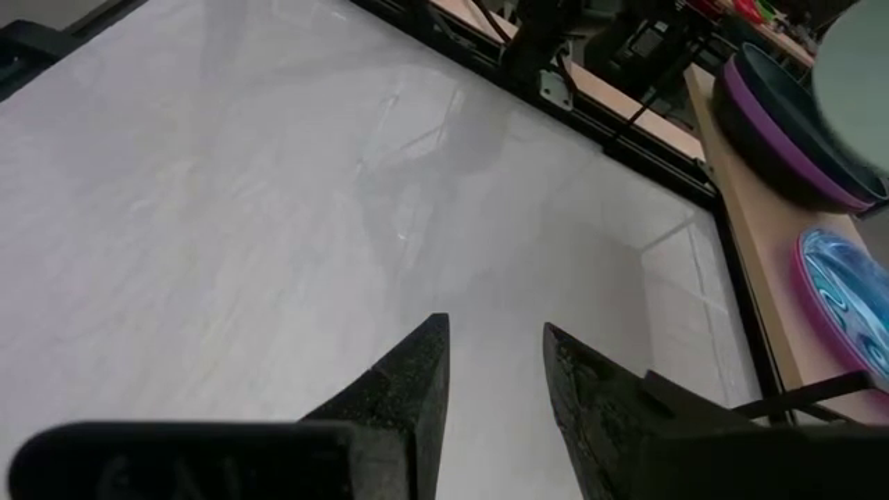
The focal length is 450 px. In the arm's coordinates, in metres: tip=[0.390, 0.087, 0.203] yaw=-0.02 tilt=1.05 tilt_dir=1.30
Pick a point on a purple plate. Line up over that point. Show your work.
Purple plate: pixel (773, 131)
Spot straight below the gripper: (323, 477)
Error right in the picture ≈ 0.299 m
Error up in the picture ≈ 0.258 m
Picture right, in the arm's axes = (cos(yaw), sin(yaw)) = (cos(-0.02), sin(-0.02)) = (1.000, -0.020)
Picture up, in the arm's axes = (-sin(yaw), cos(yaw)) = (0.020, 1.000)
Move = error right * picture right + error up * picture up = 0.299 * (1.000, -0.020) + 0.258 * (0.020, 1.000) = (0.304, 0.252) m
Target = tip + move = (0.390, 0.087) + (0.304, 0.252) = (0.694, 0.339) m
Distance to move = sqrt(0.304^2 + 0.252^2) = 0.395 m
Lined up before moving (within 0.02 m)? 0.395 >= 0.02, so no
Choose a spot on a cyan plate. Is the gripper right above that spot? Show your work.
Cyan plate: pixel (848, 285)
Spot straight below the gripper: (323, 477)
Error right in the picture ≈ 0.351 m
Error up in the picture ≈ 0.137 m
Picture right, in the arm's axes = (cos(yaw), sin(yaw)) = (cos(-0.02), sin(-0.02)) = (1.000, -0.020)
Picture up, in the arm's axes = (-sin(yaw), cos(yaw)) = (0.020, 1.000)
Move = error right * picture right + error up * picture up = 0.351 * (1.000, -0.020) + 0.137 * (0.020, 1.000) = (0.354, 0.130) m
Target = tip + move = (0.390, 0.087) + (0.354, 0.130) = (0.744, 0.217) m
Distance to move = sqrt(0.354^2 + 0.130^2) = 0.377 m
Lined up (within 0.02 m)? 0.377 >= 0.02, so no
